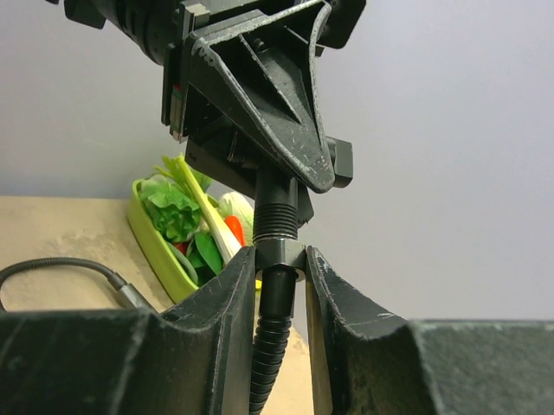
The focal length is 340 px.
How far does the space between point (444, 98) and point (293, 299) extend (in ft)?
2.371

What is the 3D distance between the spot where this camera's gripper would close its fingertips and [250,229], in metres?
0.677

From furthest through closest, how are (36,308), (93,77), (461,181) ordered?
(461,181) > (93,77) > (36,308)

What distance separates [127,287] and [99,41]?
41.2 centimetres

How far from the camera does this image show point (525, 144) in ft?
2.136

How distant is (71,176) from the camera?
70.5cm

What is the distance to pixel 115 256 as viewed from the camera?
654 millimetres

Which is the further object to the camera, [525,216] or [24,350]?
[525,216]

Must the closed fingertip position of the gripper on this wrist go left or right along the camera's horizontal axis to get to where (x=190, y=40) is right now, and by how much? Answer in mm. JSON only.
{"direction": "left", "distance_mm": 38}

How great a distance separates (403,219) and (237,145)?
2.161ft

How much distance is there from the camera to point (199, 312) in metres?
0.080

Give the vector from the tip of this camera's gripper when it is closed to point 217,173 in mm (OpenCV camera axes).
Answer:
(-35, -40, 38)

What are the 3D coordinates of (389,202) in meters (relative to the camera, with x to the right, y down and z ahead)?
(0.239, -0.023, 0.773)

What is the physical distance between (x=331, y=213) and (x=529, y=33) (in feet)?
1.727

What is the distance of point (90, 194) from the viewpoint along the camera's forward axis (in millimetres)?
775

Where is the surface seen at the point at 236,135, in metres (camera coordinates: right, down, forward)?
(-0.024, -0.040, 0.174)

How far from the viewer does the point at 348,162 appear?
18.0cm

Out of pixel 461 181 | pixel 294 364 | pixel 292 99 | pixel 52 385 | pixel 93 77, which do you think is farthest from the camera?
pixel 294 364

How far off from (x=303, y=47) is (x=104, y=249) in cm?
60.8

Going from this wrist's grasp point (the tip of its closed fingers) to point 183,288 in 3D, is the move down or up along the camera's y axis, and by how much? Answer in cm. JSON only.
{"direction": "down", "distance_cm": 12.1}

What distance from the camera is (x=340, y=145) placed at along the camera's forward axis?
18.1 centimetres

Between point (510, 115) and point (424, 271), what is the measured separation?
0.357 metres

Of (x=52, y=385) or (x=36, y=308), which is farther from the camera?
(x=36, y=308)

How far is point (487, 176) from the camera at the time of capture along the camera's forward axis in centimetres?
68.3

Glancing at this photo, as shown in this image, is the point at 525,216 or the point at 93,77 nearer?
the point at 93,77

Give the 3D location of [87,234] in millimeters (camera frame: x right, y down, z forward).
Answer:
(-377, 42, 650)

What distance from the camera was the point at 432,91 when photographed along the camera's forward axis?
2.380 feet
